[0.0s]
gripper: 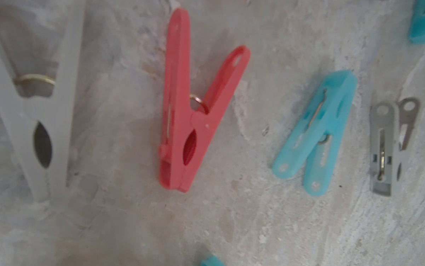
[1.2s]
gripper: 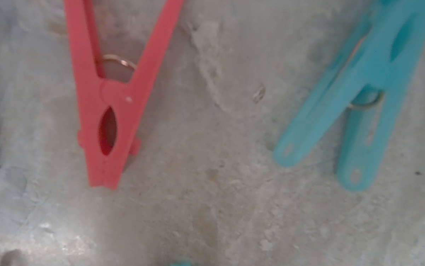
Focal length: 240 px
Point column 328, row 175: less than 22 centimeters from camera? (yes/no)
yes
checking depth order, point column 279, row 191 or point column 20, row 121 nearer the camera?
The nearer one is point column 20, row 121.
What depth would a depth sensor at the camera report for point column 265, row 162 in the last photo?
It's roughly 8.5 centimeters from the lens.
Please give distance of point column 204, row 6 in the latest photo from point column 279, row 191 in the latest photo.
Just about 6.1 centimeters.
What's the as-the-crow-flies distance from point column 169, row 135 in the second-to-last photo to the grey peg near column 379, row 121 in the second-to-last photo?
About 13.4 centimeters apart.
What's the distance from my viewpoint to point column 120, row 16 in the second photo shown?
Depth: 6.7 centimeters.
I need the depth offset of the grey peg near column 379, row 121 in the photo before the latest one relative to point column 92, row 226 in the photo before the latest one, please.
Around 7.7 centimeters, I think.
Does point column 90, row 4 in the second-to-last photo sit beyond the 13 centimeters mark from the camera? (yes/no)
no
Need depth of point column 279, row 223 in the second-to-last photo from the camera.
Around 12.9 centimeters.
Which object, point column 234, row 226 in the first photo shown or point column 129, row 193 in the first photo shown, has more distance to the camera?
The more distant is point column 234, row 226 in the first photo shown.
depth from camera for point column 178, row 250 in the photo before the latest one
Approximately 9.8 centimeters.
